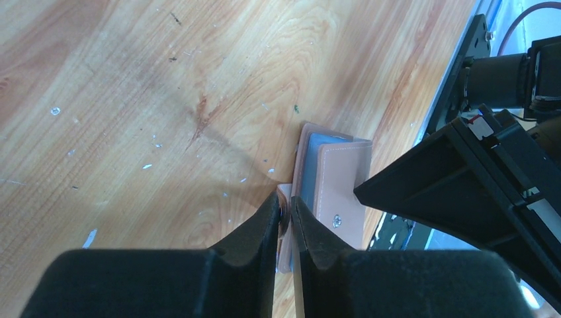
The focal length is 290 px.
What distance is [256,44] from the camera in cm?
16.3

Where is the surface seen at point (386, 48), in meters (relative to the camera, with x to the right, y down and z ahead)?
(0.089, -0.100, 0.251)

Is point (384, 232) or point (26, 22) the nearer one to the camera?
point (26, 22)

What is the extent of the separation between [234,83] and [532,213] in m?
0.16

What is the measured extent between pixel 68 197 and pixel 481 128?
0.18 metres

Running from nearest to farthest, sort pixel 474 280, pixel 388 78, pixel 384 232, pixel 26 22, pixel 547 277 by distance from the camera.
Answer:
pixel 474 280 < pixel 26 22 < pixel 547 277 < pixel 388 78 < pixel 384 232

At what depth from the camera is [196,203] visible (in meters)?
0.15

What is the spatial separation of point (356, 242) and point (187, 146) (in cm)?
14.5

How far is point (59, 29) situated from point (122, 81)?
0.087ft

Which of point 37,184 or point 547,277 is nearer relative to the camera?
point 37,184

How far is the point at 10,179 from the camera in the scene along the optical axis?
10.2 centimetres

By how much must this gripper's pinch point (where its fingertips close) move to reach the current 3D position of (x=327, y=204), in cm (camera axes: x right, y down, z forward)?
(2.8, 0.8, 3.3)

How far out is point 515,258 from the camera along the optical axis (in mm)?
141

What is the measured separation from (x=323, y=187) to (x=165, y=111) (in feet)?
0.32

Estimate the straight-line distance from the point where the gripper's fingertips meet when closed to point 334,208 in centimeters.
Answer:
5.2

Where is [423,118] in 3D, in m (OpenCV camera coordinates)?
(0.154, -0.048, 0.317)

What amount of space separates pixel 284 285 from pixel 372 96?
169 millimetres

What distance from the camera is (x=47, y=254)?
112 millimetres

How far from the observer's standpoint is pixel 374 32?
237 mm

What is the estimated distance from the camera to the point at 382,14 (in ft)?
0.79

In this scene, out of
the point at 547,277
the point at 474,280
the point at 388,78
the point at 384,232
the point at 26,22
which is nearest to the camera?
the point at 474,280

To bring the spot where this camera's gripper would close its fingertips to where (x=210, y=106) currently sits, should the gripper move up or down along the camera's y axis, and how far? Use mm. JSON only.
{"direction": "up", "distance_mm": 47}

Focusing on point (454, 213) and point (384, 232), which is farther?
point (384, 232)

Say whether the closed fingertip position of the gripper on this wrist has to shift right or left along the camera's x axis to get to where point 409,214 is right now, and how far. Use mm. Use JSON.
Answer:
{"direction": "right", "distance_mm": 78}

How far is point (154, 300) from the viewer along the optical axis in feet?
0.10

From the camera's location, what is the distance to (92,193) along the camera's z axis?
0.12 metres

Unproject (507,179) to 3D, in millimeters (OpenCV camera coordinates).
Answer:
(103, 8, 131)
